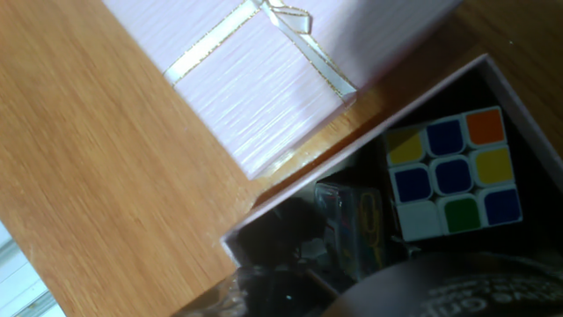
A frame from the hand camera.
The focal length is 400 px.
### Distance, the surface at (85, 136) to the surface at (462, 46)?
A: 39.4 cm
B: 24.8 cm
B: 24.8 cm

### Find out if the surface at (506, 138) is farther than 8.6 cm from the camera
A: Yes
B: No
A: Yes

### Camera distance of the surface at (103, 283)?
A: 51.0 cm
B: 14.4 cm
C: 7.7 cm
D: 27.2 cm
D: 27.2 cm

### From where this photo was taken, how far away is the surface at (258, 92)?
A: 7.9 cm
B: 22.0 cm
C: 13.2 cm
B: 22.0 cm

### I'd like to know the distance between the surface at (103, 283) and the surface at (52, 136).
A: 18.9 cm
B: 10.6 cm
B: 10.6 cm

